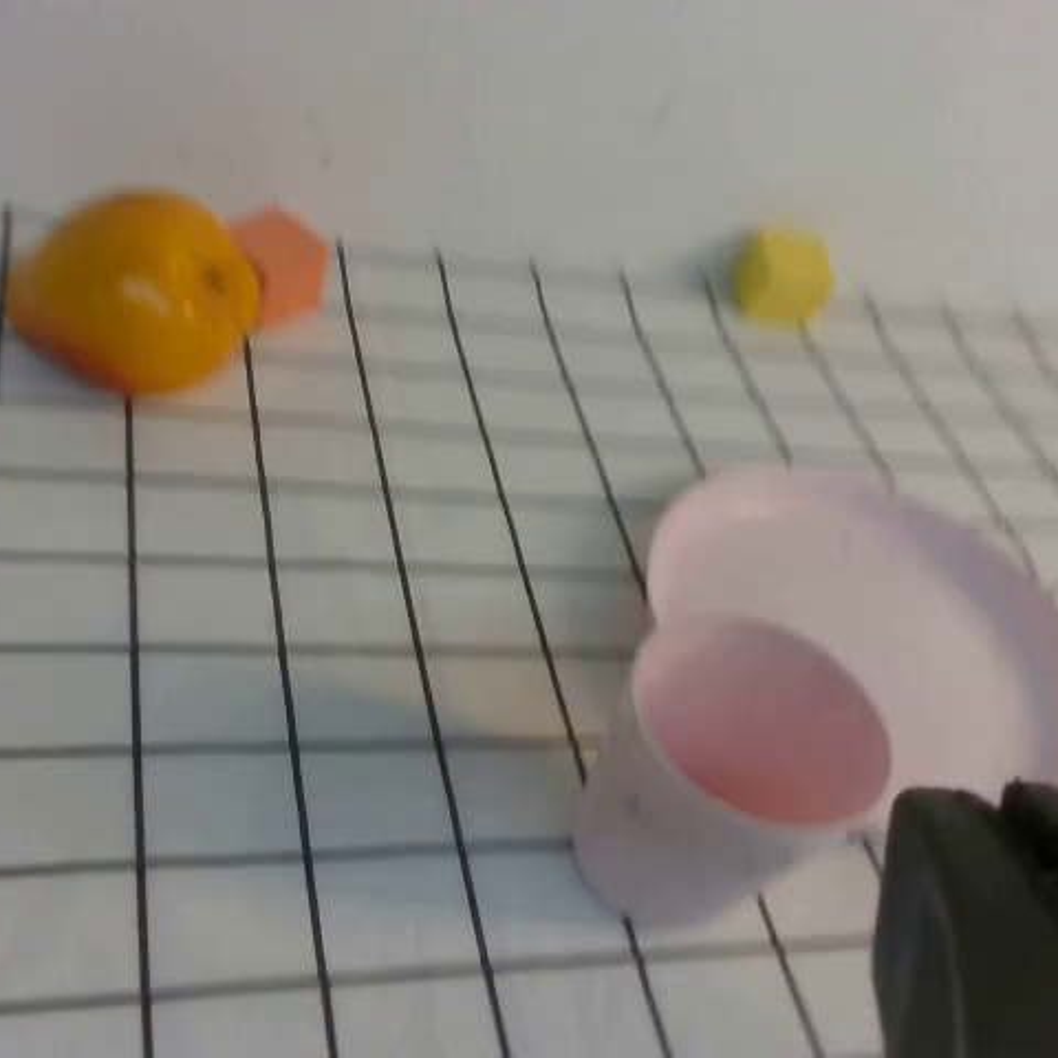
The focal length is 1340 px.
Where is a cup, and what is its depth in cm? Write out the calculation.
Position in the image: (743, 759)
Edges: (682, 923), (794, 635)
Size in the image = √((794 − 682)² + (923 − 635)²) = 309 px
True size ≈ 9.3 cm
Depth = focal length × true size / size in the image = 1340 × 9.3 / 309 = 40.3 cm
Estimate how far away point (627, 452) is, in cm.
57.4
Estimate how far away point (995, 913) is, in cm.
9.1
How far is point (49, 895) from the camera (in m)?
0.367
